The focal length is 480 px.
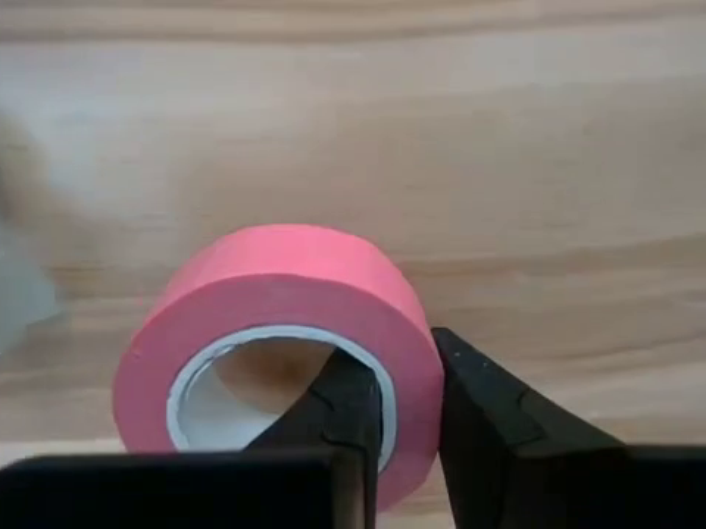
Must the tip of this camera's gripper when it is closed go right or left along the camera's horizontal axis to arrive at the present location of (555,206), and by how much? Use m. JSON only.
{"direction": "right", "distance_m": 0.040}

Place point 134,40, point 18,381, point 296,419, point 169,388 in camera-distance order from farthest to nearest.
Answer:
point 18,381, point 134,40, point 169,388, point 296,419

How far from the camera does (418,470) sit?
0.312 feet

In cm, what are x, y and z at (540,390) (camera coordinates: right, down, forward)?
(5.6, 3.7, 14.1)

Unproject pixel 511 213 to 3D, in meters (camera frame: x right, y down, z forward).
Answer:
(0.042, -0.013, 0.124)

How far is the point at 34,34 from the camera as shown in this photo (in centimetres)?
11.3

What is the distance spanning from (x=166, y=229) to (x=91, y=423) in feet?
0.234

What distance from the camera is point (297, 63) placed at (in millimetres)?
114

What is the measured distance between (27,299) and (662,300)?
178 mm

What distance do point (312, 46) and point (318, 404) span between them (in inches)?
3.31

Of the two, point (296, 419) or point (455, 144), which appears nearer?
point (296, 419)

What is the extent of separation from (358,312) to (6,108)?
10.5 centimetres

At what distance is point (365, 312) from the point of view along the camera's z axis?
0.277 feet

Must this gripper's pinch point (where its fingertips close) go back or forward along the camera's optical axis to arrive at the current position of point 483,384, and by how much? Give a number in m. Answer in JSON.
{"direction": "back", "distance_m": 0.032}

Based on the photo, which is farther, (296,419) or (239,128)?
(239,128)

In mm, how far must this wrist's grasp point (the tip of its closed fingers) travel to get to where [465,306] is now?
30

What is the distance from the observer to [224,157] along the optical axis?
12.1cm

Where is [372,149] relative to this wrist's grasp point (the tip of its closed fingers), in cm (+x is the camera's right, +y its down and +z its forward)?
(-0.8, -4.7, 1.2)

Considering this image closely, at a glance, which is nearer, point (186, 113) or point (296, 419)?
point (296, 419)

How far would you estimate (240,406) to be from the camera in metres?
0.121

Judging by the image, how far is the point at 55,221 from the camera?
12.9cm

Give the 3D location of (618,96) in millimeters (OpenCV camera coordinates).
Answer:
(65, -41, 115)

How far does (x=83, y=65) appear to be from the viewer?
0.377 ft

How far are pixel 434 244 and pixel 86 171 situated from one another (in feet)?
0.302

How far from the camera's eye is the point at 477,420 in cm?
7.1

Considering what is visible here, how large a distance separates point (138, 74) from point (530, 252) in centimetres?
10.8

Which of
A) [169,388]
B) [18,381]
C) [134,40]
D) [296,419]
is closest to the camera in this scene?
[296,419]
